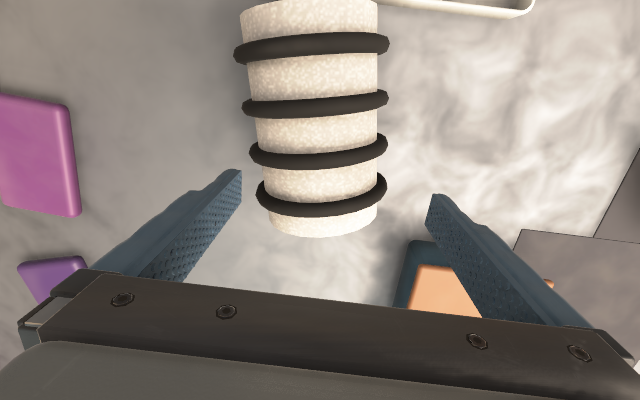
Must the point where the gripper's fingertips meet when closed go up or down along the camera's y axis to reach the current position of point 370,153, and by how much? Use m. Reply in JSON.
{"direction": "up", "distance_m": 0.032}

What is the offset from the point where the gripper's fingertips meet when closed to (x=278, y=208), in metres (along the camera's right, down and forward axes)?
(-0.042, 0.008, 0.021)

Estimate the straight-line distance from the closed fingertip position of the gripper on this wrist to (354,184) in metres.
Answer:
0.028

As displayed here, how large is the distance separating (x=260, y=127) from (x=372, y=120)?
8.4 centimetres

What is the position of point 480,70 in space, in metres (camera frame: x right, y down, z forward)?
(0.150, -0.121, 0.283)

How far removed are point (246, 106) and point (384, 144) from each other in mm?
107

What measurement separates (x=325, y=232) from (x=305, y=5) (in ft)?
0.499

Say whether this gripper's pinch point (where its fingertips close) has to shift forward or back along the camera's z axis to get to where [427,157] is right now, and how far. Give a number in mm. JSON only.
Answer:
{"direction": "forward", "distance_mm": 109}

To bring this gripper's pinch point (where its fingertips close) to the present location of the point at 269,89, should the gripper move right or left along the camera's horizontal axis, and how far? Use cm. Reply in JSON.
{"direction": "left", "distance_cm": 4.5}

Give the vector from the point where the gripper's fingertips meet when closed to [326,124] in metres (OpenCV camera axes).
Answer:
(-0.006, -0.050, -0.003)

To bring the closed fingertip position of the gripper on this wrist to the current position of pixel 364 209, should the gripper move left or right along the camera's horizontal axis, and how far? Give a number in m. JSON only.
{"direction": "right", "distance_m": 0.025}

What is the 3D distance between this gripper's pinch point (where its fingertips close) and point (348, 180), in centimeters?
2.4

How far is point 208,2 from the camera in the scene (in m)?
0.273

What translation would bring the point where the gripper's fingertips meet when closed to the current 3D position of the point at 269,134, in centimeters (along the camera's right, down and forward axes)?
(-4.7, -4.6, 1.3)

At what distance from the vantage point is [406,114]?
301 millimetres

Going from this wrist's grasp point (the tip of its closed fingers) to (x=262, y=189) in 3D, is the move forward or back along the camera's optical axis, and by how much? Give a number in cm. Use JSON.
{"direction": "forward", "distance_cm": 5.0}

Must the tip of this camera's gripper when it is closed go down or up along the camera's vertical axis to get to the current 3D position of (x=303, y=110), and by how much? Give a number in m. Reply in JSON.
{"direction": "up", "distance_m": 0.056}

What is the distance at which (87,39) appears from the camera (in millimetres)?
289

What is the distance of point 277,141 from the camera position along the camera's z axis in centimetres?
21.8

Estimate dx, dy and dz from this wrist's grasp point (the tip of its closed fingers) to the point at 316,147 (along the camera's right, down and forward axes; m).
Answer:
(-0.013, -0.035, 0.002)
